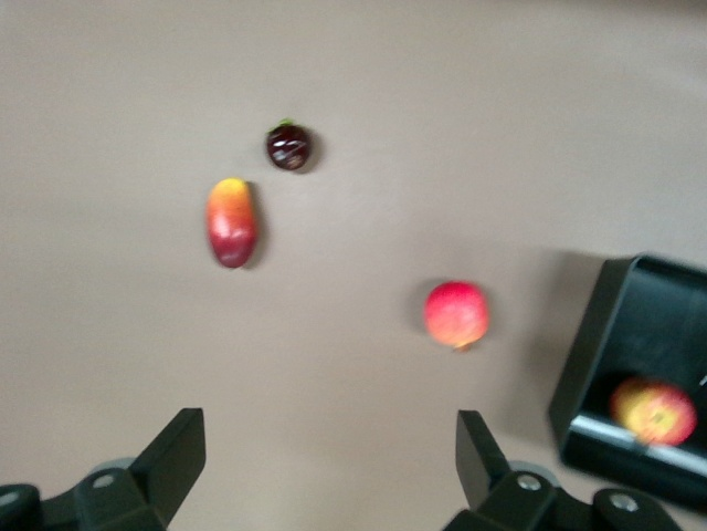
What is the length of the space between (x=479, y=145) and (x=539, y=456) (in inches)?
16.13

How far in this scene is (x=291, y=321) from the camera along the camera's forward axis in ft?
2.003

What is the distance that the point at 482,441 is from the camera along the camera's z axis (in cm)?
12.6

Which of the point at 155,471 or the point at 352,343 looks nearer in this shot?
the point at 155,471

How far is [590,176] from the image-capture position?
0.511 m

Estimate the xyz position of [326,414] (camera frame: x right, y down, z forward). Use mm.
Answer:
(-44, 206, 614)

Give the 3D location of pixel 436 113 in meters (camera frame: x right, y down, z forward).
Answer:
(0.101, -0.198, 0.540)

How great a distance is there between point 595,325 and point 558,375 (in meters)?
0.105

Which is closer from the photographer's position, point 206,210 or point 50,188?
point 206,210

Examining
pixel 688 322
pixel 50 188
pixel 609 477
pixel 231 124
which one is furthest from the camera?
pixel 50 188

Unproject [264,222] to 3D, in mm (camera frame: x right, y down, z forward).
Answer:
(-130, -67, 604)

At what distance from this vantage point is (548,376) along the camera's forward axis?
0.545 meters

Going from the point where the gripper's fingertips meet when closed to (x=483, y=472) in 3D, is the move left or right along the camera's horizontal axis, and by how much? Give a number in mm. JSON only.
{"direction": "right", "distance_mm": 45}

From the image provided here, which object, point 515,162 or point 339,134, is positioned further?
point 339,134

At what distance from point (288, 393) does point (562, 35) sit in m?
0.583

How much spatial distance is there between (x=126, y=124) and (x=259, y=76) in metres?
0.220

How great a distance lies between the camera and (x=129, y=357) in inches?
26.53

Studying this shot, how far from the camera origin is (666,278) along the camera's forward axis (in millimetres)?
503

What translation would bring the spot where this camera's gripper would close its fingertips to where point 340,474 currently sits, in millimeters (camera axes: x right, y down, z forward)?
(-13, 233, 454)

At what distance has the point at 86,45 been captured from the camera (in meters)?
0.633

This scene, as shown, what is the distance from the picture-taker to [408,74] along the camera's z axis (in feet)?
1.781

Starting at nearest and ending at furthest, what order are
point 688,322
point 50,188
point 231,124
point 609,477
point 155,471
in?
1. point 155,471
2. point 609,477
3. point 688,322
4. point 231,124
5. point 50,188

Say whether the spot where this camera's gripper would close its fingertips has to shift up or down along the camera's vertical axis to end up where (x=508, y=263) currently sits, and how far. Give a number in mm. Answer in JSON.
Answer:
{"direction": "up", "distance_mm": 70}

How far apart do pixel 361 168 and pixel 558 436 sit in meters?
0.399

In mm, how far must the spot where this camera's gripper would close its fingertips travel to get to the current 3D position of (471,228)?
428

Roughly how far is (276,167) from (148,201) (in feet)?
0.692

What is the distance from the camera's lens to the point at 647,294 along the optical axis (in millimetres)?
510
